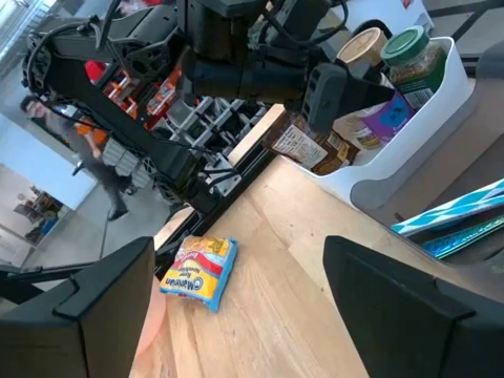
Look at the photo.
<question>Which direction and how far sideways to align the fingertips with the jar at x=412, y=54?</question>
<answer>Laterally, the jar at x=412, y=54 lies away from the gripper tips by 19.8 cm to the right.</answer>
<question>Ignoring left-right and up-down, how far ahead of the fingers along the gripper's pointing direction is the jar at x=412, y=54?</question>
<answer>The jar at x=412, y=54 lies ahead of the gripper tips, along the gripper axis, by 27.1 cm.</answer>
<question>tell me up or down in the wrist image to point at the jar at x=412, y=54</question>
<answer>The gripper, to aim squarely at the jar at x=412, y=54, must move in the image up.</answer>
